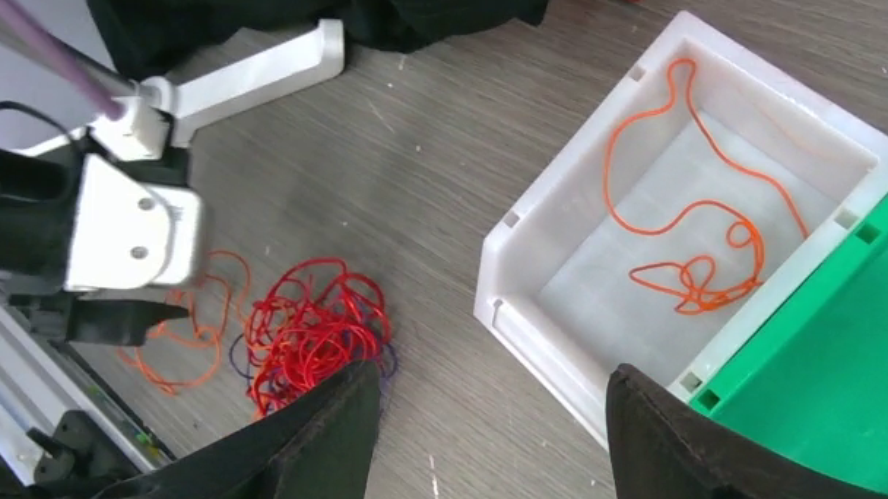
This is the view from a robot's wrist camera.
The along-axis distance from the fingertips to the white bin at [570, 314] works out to 146 mm.
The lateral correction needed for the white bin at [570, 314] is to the right.
